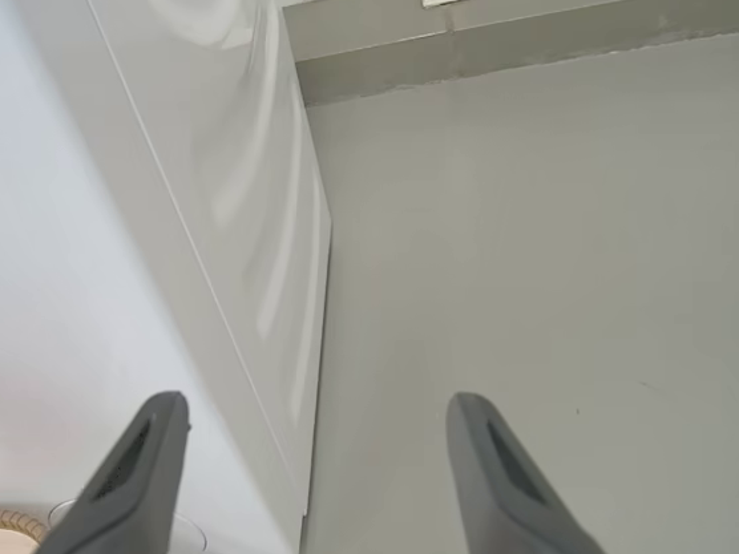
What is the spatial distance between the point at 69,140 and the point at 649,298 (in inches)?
22.43

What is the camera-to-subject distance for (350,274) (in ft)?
2.481

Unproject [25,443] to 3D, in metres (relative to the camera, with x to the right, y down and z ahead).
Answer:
(-0.203, 0.097, 0.357)

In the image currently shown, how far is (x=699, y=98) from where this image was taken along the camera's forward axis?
0.915 metres

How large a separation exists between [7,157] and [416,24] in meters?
0.943

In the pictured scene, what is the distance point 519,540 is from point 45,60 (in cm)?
21.9

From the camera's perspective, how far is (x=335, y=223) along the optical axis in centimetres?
83.7

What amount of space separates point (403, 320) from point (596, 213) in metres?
0.258

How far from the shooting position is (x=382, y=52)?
1065 millimetres

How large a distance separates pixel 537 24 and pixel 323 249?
534mm

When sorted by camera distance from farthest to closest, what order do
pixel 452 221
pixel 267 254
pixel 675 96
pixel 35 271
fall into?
pixel 675 96, pixel 452 221, pixel 267 254, pixel 35 271

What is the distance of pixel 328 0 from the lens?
1.249m

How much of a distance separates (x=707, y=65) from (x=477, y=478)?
1032mm

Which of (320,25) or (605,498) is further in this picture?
(320,25)

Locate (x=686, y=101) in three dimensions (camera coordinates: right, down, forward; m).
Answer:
(0.401, -0.221, 0.916)

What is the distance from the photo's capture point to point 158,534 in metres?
0.082

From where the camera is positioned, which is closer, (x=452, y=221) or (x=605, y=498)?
(x=605, y=498)

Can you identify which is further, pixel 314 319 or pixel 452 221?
pixel 452 221

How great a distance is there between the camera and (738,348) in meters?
0.597

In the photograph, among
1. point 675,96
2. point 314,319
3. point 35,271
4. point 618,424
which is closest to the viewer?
point 35,271

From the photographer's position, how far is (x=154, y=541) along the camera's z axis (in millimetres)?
81

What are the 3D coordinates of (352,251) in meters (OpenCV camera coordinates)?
(-0.023, -0.029, 0.787)

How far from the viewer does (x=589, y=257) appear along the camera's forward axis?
2.356ft
